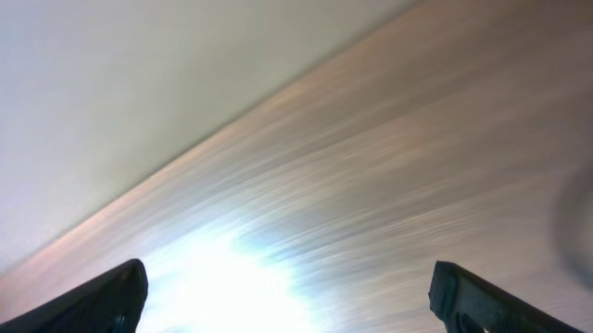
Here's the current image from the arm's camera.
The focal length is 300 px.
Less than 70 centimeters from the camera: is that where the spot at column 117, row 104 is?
Yes.

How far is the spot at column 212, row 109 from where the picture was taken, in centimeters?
About 45.7 centimeters.

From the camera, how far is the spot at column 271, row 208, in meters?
About 0.421 meters.

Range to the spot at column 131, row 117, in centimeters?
About 41.5 centimeters.

